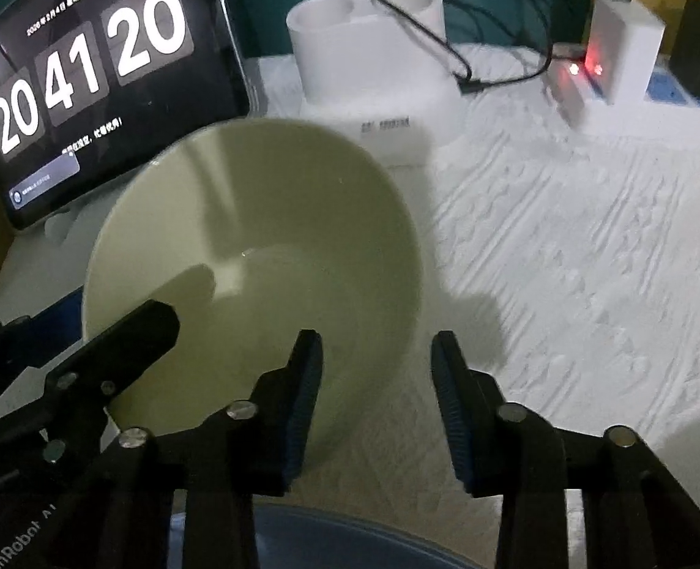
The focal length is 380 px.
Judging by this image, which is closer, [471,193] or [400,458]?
[400,458]

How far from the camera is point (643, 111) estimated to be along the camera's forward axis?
15.6 centimetres

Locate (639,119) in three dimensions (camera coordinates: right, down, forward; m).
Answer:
(0.173, -0.094, 0.160)

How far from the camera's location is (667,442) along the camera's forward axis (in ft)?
0.359

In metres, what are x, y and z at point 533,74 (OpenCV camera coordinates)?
(0.123, -0.140, 0.203)

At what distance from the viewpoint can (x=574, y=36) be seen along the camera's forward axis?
0.670 feet

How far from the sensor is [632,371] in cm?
12.8

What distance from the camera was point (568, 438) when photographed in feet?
0.234

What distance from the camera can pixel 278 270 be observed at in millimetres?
169

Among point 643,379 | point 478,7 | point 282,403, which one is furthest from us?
point 478,7

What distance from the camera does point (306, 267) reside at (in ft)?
0.544

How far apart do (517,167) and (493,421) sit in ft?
0.501

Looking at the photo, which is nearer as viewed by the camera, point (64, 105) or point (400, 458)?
point (400, 458)

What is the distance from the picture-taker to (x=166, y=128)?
213 millimetres

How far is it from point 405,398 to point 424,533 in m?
0.058

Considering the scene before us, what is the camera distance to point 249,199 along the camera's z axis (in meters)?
0.157

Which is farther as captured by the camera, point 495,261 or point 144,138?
point 144,138

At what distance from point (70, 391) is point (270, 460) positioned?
0.200 feet

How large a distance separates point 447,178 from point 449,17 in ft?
0.437

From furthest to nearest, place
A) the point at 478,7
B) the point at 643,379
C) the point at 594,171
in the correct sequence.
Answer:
1. the point at 478,7
2. the point at 594,171
3. the point at 643,379

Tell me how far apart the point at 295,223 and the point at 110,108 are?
0.171 meters

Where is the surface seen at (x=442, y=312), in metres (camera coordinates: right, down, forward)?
(0.040, 0.012, 0.160)

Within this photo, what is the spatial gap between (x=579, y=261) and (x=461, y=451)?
0.122m
